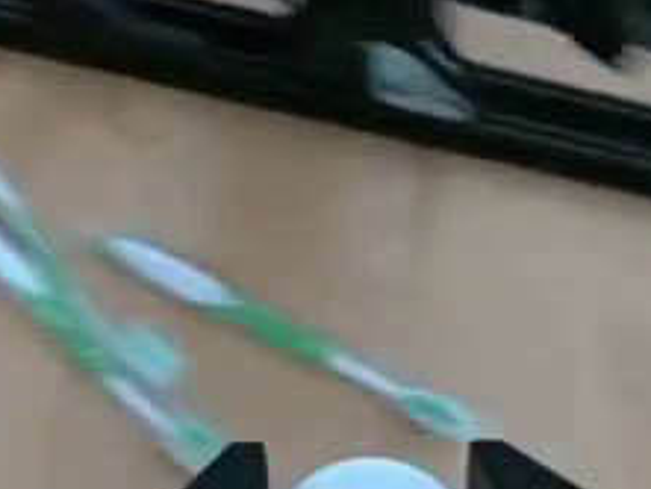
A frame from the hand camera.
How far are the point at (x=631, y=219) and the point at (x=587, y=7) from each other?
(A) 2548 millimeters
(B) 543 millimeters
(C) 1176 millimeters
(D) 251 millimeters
(D)
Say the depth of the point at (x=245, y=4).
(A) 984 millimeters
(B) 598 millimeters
(B)
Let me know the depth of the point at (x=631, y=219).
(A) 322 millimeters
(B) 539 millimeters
(B)
